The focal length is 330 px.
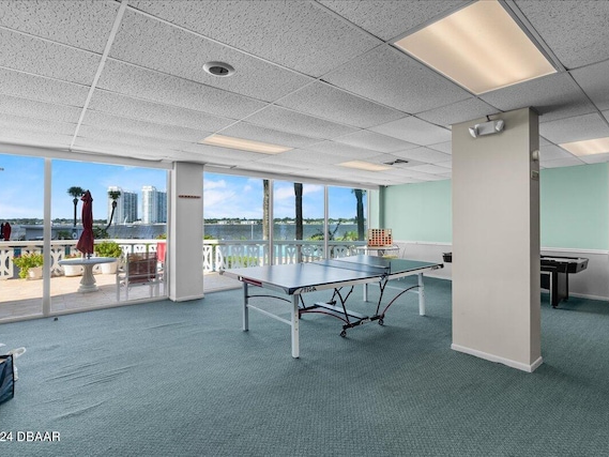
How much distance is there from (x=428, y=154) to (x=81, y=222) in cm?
597

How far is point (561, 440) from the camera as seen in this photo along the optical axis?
2.01 metres

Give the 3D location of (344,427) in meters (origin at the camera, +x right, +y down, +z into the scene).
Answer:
(0.26, 1.31, 2.19)

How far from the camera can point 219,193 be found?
13652mm

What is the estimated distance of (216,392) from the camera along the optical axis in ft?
8.85

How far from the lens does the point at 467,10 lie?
63.1 inches

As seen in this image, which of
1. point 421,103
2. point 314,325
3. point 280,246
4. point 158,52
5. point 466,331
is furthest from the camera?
point 280,246

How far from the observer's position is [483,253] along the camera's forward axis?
3242 mm

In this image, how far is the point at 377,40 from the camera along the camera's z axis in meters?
1.84

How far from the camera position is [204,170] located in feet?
20.1

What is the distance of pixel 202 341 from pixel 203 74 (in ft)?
9.33

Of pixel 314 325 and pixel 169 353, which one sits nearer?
pixel 169 353

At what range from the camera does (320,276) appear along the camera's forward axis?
3705 millimetres

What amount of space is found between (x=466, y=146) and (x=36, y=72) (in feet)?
11.8

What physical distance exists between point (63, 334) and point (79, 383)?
1.64m

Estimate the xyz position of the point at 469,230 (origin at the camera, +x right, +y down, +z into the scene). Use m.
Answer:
(1.69, 0.02, 3.35)

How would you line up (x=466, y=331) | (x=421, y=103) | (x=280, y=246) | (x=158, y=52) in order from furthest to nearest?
(x=280, y=246)
(x=466, y=331)
(x=421, y=103)
(x=158, y=52)

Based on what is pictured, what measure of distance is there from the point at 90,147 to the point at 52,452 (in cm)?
386

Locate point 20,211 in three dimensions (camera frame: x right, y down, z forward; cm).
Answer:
(-668, -40, 813)

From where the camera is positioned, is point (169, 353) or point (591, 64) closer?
point (591, 64)

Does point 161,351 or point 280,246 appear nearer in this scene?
point 161,351

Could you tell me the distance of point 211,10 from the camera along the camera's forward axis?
161cm

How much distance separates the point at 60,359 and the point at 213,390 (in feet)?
6.00
